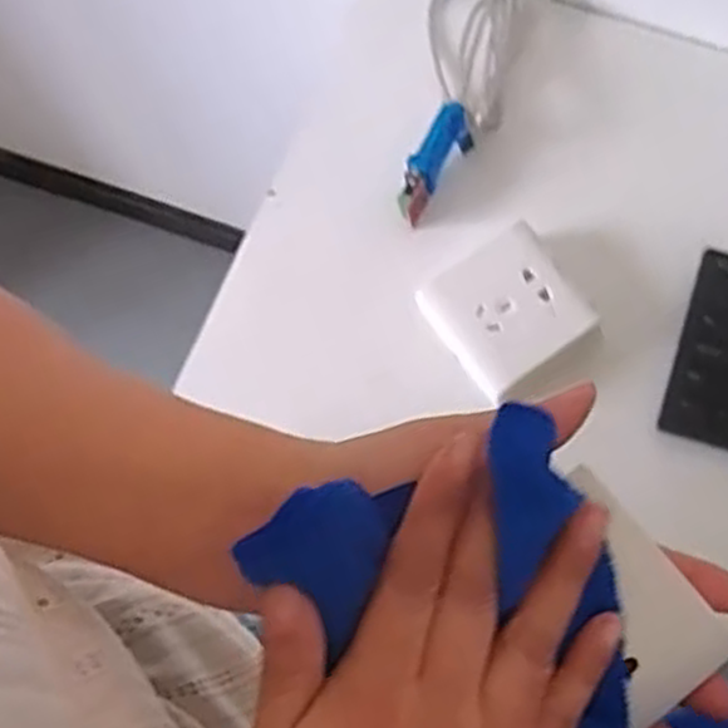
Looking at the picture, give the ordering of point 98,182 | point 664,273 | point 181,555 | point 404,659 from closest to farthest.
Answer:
point 404,659, point 181,555, point 664,273, point 98,182

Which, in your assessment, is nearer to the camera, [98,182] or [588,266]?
[588,266]

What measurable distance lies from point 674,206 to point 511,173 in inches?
4.56

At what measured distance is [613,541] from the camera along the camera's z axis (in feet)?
1.027

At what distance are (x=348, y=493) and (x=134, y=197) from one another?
134.3 cm

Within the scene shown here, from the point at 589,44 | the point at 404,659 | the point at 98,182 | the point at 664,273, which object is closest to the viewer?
the point at 404,659

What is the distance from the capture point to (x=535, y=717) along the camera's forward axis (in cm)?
29.6

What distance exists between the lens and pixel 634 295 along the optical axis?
62.0cm

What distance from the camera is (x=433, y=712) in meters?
0.285

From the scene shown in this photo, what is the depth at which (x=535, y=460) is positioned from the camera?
29.9 centimetres

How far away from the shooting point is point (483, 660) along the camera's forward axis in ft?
0.962

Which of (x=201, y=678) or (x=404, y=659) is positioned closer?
(x=404, y=659)

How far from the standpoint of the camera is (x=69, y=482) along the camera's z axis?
32.9cm

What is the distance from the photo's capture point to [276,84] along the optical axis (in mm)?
1346

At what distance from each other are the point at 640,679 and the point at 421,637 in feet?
0.283

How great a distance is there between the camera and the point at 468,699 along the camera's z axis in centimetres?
28.9

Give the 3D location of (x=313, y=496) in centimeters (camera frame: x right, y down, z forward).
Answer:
(-1.5, 4.1, 29.4)

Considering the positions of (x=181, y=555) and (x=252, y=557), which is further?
(x=181, y=555)

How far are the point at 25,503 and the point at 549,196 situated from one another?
0.440m

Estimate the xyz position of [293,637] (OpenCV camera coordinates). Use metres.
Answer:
(-0.021, 0.082, 0.287)

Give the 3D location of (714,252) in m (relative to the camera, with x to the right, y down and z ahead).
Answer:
(0.228, -0.072, 0.615)

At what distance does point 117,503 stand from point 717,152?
19.33 inches

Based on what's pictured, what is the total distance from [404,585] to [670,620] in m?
0.098
